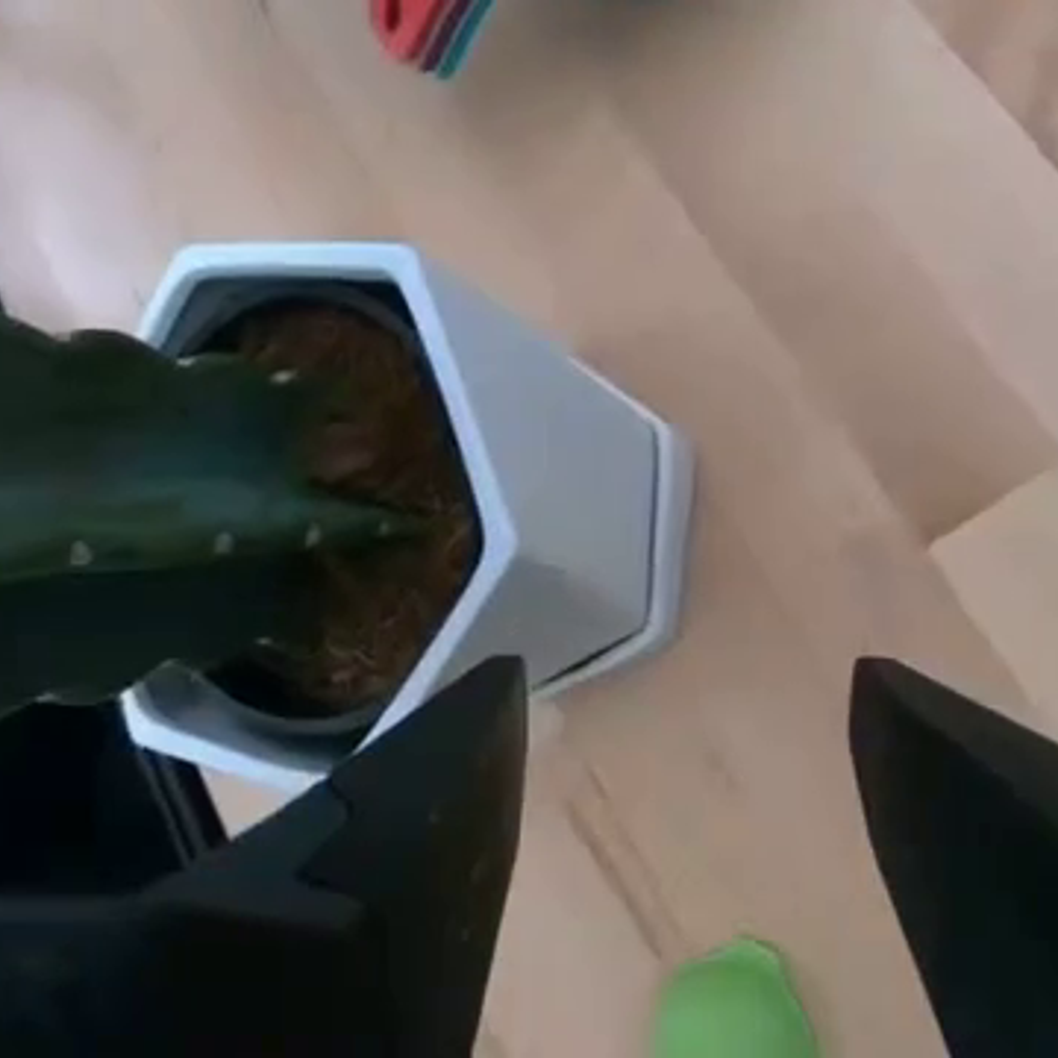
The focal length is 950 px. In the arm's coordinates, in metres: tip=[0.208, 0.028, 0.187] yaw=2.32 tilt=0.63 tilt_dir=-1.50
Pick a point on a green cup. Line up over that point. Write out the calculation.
Green cup: at (736, 1009)
Going straight down, the gripper lands at: (973, 601)
Error right in the image ≈ -0.070 m
Error up in the image ≈ -0.132 m
Image right, in the arm's axes = (cos(yaw), sin(yaw)) = (cos(2.32), sin(2.32)) = (-0.681, 0.732)
Image up, in the arm's axes = (-sin(yaw), cos(yaw)) = (-0.732, -0.681)
Move = error right * image right + error up * image up = -0.070 * (-0.681, 0.732) + (-0.132) * (-0.732, -0.681) = (0.144, 0.039) m
Target = tip + move = (0.208, 0.028) + (0.144, 0.039) = (0.352, 0.067) m
Distance to move = sqrt(0.144^2 + 0.039^2) = 0.149 m
Lined up before moving (within 0.02 m)? 0.149 >= 0.02, so no
